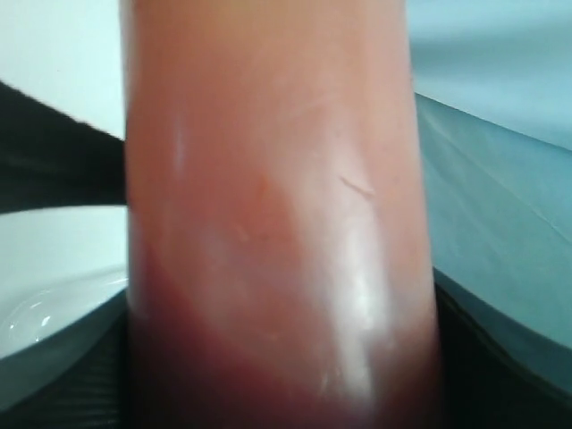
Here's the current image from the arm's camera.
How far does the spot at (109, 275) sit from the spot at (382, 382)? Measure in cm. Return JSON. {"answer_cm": 25.5}
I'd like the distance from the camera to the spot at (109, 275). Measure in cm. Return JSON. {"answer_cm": 30.1}
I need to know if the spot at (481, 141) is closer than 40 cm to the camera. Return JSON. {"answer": false}
